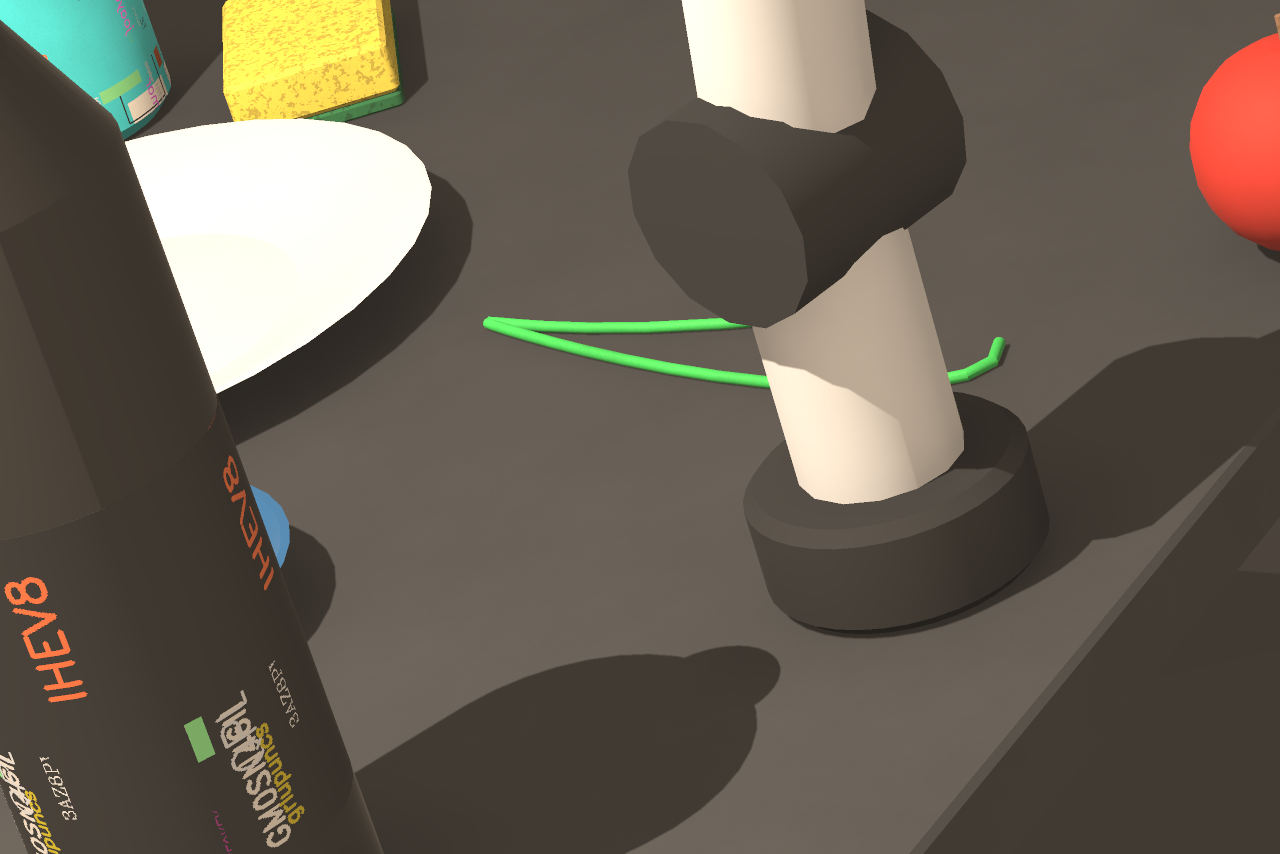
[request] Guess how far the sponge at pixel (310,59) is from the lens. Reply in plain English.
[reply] Maybe 164 centimeters.
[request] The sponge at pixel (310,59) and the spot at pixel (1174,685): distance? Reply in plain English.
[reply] Just about 103 centimeters.
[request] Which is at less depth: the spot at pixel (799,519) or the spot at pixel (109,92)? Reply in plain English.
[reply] The spot at pixel (799,519) is nearer.
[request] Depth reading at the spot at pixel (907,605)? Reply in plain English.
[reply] The depth is 118 centimeters.
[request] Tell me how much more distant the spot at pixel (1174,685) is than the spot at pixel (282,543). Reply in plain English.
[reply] Roughly 122 centimeters farther from the camera.
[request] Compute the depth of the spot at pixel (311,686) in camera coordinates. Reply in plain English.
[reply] It's about 110 centimeters away.
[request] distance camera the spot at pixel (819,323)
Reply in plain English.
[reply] 116 centimeters.
